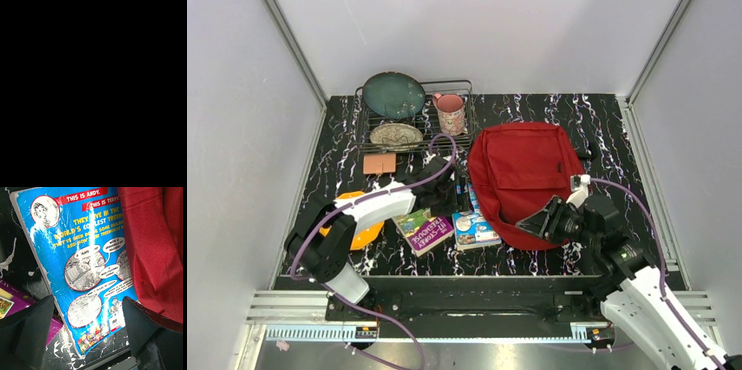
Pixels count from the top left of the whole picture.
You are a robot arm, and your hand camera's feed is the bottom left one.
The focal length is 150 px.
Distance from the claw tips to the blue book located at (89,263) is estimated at 3.7 centimetres.
